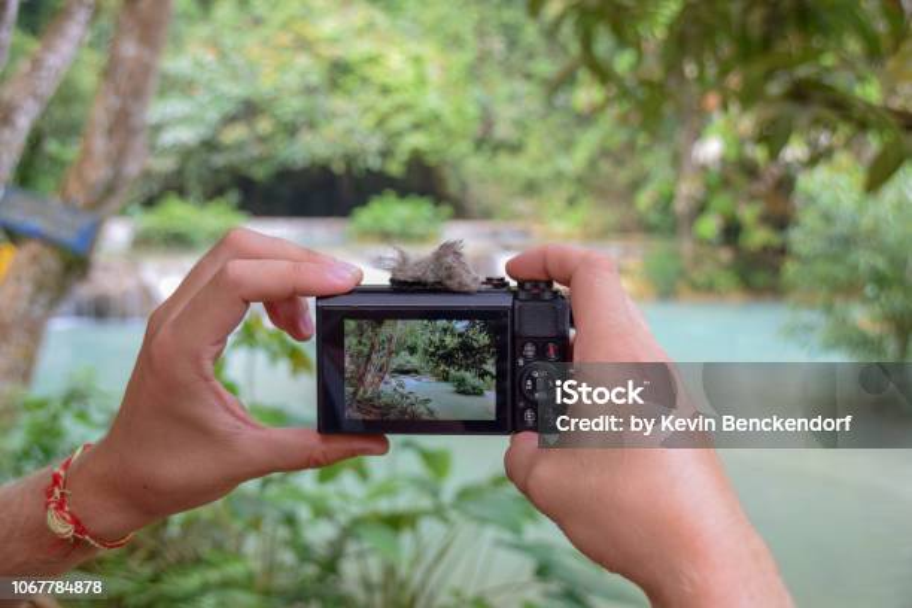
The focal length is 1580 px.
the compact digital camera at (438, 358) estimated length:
105 millimetres
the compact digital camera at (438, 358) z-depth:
662 millimetres
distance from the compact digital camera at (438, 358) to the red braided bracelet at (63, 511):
182 millimetres
